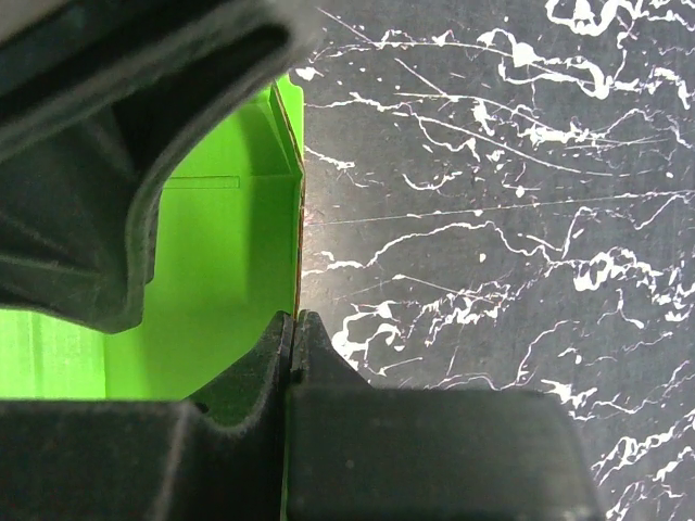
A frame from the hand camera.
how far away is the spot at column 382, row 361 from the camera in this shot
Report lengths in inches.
roughly 10.0in
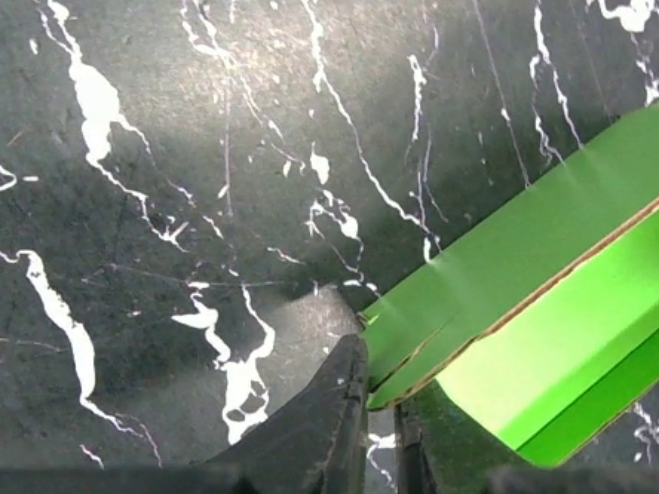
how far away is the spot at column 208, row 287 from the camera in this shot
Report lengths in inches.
roughly 8.2in
